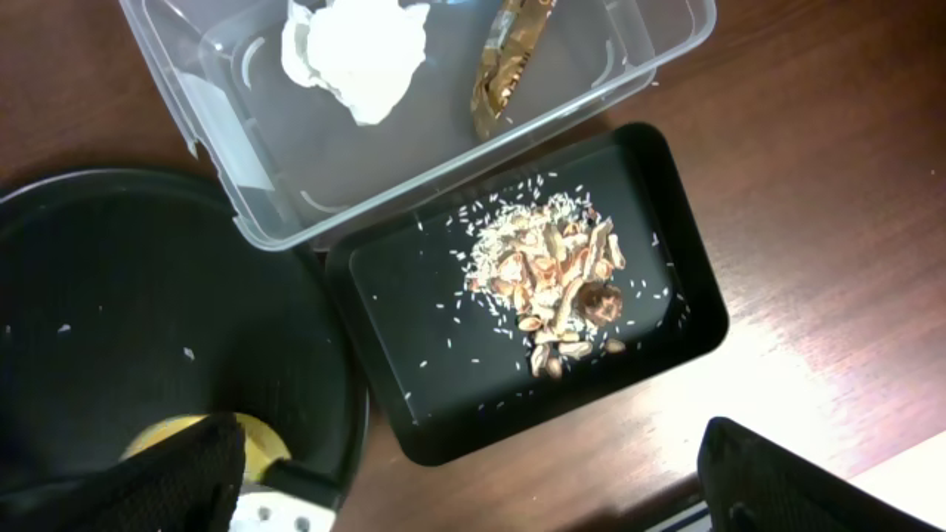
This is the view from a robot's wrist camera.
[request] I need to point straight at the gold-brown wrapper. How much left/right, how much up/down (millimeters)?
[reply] right 27 millimetres; up 61 millimetres
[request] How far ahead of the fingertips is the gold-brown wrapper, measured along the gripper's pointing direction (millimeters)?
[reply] 314 millimetres
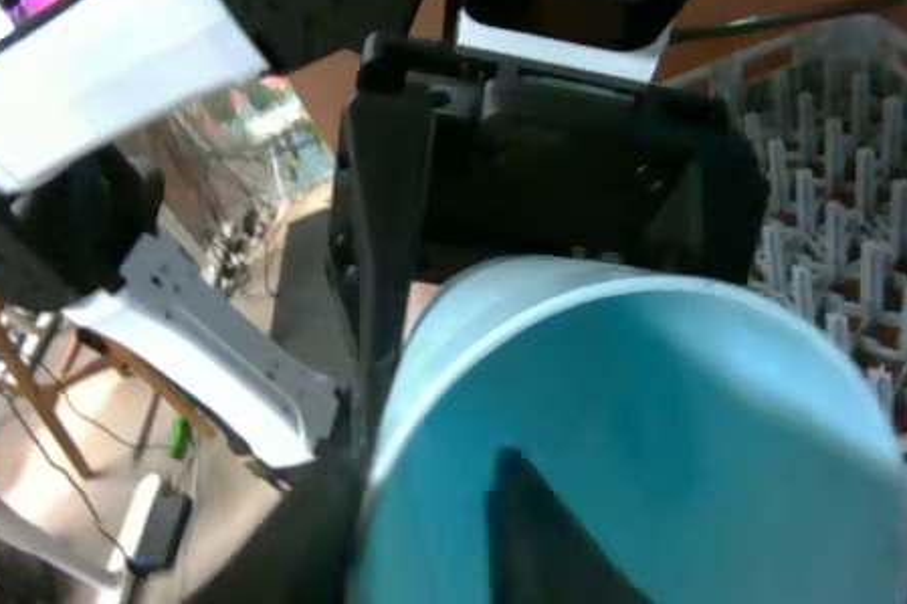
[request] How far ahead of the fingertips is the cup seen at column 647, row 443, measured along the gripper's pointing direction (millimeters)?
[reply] 33 millimetres
